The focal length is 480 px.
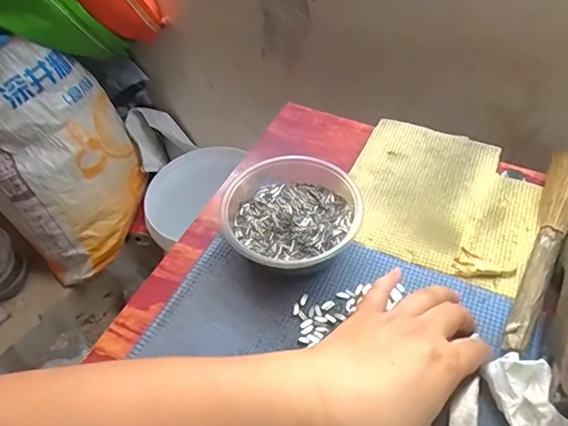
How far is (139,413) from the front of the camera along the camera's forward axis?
24.7cm

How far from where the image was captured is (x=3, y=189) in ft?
3.096

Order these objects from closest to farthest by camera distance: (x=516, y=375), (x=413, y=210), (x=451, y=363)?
(x=451, y=363), (x=516, y=375), (x=413, y=210)

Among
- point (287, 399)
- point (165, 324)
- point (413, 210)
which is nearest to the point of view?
point (287, 399)

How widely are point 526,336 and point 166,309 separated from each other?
0.901 feet

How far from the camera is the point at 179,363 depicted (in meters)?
0.275

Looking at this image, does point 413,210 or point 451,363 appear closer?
point 451,363

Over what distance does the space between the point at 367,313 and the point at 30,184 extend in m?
0.814

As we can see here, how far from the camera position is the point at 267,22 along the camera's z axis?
81.6 cm

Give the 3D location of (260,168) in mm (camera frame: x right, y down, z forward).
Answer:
(-21, -39, 431)

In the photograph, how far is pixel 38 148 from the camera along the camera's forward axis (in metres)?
0.929

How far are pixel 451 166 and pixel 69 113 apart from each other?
0.778 m

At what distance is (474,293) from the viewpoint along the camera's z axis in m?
0.387

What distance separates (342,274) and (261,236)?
0.074 meters

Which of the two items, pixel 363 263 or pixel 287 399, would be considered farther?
pixel 363 263

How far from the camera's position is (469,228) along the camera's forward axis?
1.403ft

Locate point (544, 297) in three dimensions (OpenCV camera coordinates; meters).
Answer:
(0.199, 0.065, 0.368)

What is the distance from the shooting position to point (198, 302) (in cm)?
40.4

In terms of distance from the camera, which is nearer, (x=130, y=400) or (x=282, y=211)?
(x=130, y=400)

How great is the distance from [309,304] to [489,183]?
0.719 ft

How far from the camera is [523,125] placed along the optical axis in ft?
2.042

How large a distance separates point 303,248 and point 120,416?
0.616 feet

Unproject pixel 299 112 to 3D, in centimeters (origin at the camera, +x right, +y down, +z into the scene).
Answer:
(1.8, -11.8, 56.9)
